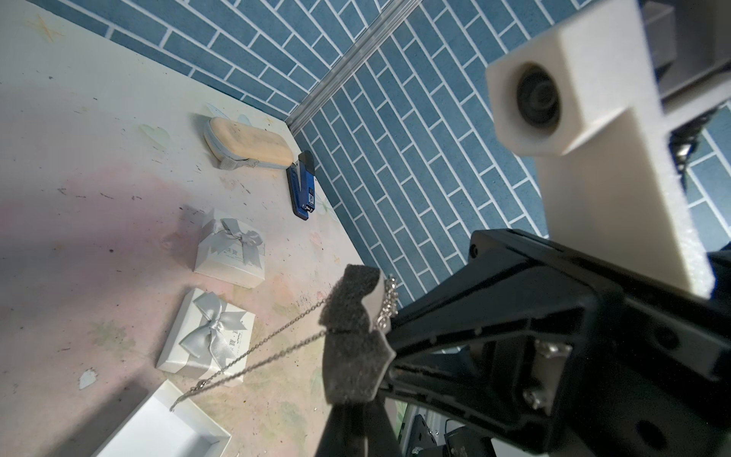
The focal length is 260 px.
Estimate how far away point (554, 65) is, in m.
0.066
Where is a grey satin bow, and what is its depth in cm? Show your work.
Location: (229, 235)
Endpoints: (216, 233), (258, 247)
Size in pixels = sqrt((258 - 216)^2 + (247 - 233)^2) = 44 px
Actual size ≈ 5.2 cm
Depth = focal length * actual size / size in pixels = 260 * 5.2 / 44 = 30.7 cm
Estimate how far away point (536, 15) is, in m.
0.520
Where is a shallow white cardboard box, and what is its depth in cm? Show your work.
Location: (222, 265)
Endpoints: (224, 280), (242, 221)
Size in pixels = sqrt((242 - 224)^2 + (280 - 221)^2) = 62 px
Actual size ≈ 7.4 cm
Depth = focal length * actual size / size in pixels = 260 * 7.4 / 62 = 31.0 cm
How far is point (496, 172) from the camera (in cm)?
58.6
